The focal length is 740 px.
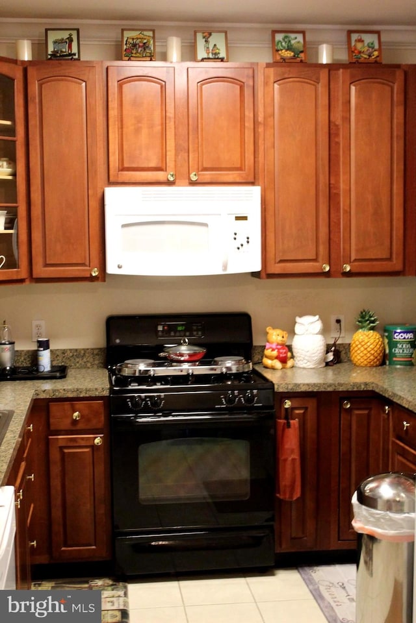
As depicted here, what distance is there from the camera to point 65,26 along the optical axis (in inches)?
144

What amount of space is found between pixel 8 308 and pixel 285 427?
60.2 inches

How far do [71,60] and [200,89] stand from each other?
611 mm

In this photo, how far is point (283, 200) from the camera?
359 centimetres

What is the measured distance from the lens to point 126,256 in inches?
136

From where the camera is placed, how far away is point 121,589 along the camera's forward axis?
129 inches

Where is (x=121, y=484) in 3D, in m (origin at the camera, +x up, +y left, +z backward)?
(-0.77, 0.38, -3.31)

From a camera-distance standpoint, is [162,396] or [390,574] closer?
[390,574]

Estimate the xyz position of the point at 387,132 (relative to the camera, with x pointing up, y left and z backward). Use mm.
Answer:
(869, -872, -3613)

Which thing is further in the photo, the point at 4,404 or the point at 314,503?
the point at 314,503

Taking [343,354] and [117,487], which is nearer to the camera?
[117,487]

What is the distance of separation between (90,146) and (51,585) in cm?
199

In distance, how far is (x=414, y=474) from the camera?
7.63ft

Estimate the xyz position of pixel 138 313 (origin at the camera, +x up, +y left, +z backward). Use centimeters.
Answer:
(-1, 36, -387)

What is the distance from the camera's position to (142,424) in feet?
10.8

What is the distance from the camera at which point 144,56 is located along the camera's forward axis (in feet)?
11.7

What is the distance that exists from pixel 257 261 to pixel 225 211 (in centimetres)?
28

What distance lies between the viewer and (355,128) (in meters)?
3.59

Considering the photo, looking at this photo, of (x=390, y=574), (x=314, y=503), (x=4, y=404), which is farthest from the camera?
(x=314, y=503)

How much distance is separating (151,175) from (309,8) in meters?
1.09

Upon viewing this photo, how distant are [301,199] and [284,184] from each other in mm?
112

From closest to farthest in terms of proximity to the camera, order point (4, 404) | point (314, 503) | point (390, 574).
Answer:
point (390, 574)
point (4, 404)
point (314, 503)

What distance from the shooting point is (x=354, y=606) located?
305 cm
